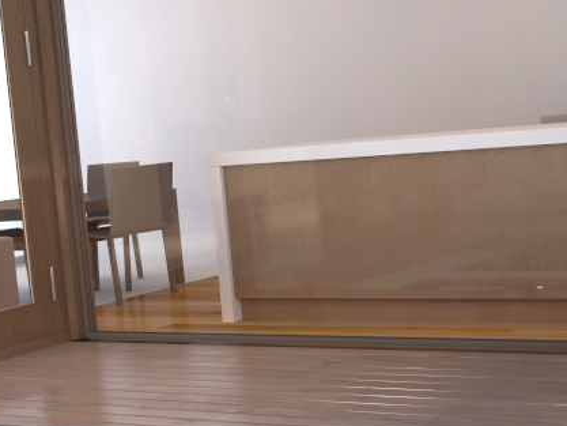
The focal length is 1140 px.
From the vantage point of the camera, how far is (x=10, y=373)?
4657 mm

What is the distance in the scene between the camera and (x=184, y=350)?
4.69 m

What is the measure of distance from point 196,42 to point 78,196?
3.10 ft

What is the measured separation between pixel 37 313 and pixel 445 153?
6.57 feet

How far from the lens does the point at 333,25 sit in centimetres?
426

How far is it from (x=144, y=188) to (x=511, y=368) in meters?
1.93

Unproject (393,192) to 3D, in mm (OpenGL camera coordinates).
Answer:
(403, 74, -4183)

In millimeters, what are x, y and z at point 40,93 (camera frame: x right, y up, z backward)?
(-1002, 505, -5137)

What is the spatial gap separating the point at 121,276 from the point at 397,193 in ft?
4.76

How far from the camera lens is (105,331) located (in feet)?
17.0

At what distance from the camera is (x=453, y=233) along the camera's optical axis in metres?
4.04

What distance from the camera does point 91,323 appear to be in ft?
17.2

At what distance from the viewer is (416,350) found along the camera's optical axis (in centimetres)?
422

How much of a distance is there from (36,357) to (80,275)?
444 mm

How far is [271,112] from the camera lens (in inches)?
177

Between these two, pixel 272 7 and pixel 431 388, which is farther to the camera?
pixel 272 7

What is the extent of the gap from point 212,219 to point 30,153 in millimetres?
887

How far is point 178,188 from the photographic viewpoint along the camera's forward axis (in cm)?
483

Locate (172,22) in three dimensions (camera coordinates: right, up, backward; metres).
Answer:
(-0.44, 0.76, -4.75)

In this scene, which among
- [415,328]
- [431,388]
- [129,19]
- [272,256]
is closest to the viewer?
[431,388]

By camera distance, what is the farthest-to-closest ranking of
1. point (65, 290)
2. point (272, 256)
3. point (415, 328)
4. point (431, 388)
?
point (65, 290), point (272, 256), point (415, 328), point (431, 388)

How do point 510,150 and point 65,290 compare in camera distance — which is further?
point 65,290
